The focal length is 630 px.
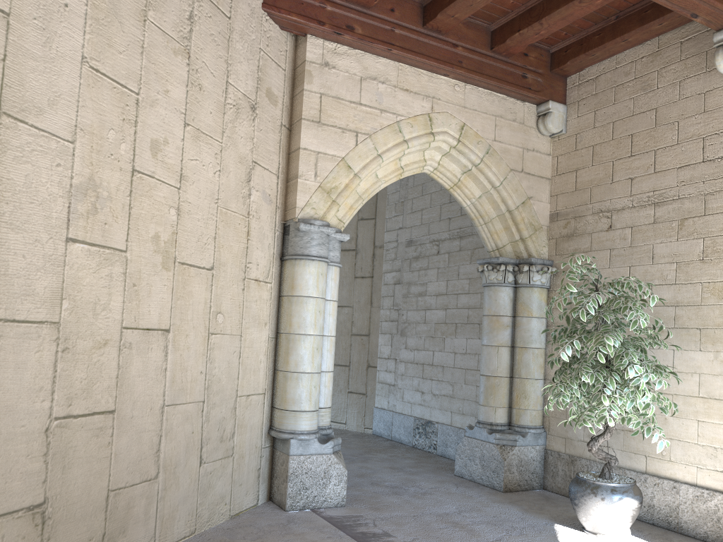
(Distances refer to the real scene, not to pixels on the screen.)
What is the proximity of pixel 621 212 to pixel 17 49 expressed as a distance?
3.68 metres

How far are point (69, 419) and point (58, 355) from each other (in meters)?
0.26

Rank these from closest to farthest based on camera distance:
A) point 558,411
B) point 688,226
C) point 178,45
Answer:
1. point 178,45
2. point 688,226
3. point 558,411

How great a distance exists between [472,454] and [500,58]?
2970 mm

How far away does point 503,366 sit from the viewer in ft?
15.6

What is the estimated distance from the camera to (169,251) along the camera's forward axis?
9.57ft

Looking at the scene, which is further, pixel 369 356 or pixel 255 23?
pixel 369 356

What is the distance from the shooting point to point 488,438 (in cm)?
470

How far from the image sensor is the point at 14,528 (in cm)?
217

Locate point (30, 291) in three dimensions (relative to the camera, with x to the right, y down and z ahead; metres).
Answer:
(-1.16, -0.03, 2.20)

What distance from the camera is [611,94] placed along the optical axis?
4.46m

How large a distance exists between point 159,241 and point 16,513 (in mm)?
1243

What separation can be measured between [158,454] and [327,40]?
2713mm

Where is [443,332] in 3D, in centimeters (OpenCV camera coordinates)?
(78, 31, 598)

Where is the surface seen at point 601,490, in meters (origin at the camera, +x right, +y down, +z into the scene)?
(1.35, 1.07, 3.51)

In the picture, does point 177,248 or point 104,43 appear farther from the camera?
point 177,248

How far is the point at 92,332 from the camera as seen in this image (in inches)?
97.5

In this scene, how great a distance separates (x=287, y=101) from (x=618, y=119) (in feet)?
7.56

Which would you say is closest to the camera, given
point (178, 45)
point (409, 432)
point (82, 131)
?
point (82, 131)

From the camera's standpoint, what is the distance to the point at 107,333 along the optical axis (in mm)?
2558

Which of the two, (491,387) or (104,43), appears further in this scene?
(491,387)

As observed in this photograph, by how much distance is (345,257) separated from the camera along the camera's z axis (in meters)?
7.38

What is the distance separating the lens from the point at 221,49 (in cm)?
327
